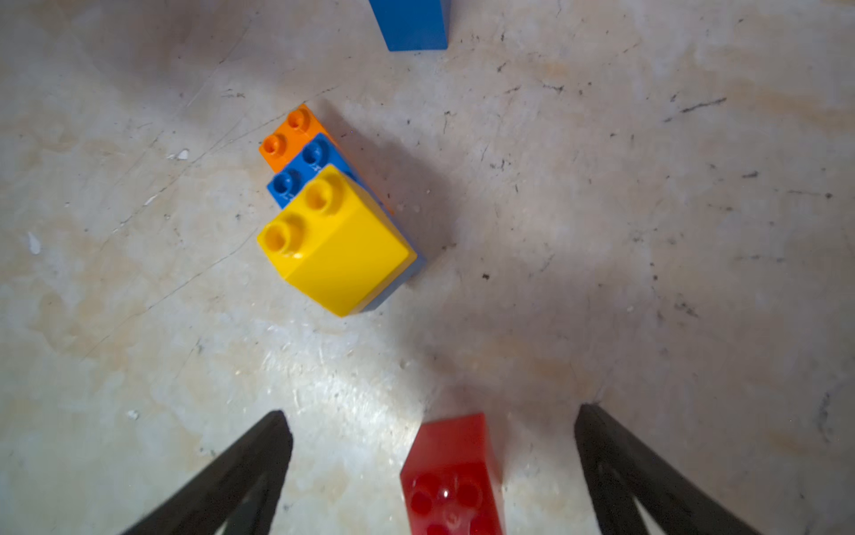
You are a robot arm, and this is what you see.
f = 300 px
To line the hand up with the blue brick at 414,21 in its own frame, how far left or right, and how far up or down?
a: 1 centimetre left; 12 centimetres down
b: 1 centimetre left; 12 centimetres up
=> b: 1 centimetre left; 12 centimetres up
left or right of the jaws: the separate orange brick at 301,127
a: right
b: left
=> b: left
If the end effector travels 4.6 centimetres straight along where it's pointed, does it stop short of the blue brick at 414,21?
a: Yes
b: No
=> a: Yes
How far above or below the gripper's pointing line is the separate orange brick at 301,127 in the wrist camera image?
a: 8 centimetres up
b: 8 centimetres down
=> a: 8 centimetres up
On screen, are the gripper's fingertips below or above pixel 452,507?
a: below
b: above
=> b: above
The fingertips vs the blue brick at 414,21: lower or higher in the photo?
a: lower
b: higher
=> a: lower
